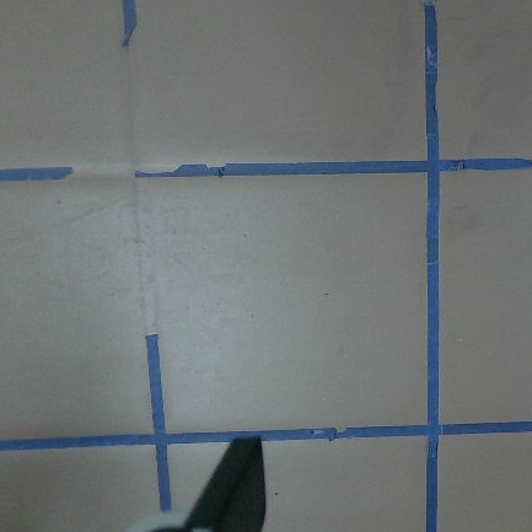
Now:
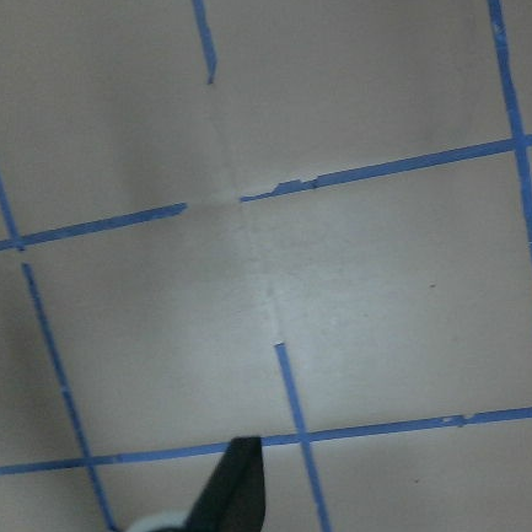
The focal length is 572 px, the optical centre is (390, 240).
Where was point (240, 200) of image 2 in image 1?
[135, 175]
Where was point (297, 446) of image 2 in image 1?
[152, 448]
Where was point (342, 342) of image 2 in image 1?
[222, 340]
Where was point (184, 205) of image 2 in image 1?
[69, 170]
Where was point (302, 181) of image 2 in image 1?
[209, 166]
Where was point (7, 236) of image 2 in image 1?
out of view
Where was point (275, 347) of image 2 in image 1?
[147, 338]
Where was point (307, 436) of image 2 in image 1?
[165, 438]
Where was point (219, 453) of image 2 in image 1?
[59, 449]
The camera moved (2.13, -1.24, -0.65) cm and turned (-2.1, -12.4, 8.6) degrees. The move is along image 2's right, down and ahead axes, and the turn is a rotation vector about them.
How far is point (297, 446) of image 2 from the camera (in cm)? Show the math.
In image 1: (152, 448)
Lens distortion: small
Without the rotation = (152, 448) rotated by (2.1, 12.4, -8.6) degrees = (318, 436)
Disparity in x = 318 - 297 = 21 px
Pixels from centre = 318 - 390 = -72 px
Depth = (focal length * move right - pixels from centre * move ahead) / disparity = (572 * 2.13 - (-72) * (-0.65)) / 21 = (1218.36 - 46.8) / 21 = 1171.56 / 21 = 55.8 cm
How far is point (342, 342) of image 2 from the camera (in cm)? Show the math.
In image 1: (222, 340)
Lens distortion: small
Without the rotation = (222, 340) rotated by (2.1, 12.4, -8.6) degrees = (365, 329)
Disparity in x = 365 - 342 = 23 px
Pixels from centre = 365 - 390 = -25 px
Depth = (focal length * move right - pixels from centre * move ahead) / disparity = (572 * 2.13 - (-25) * (-0.65)) / 23 = (1218.36 - 16.25) / 23 = 1202.11 / 23 = 52.3 cm
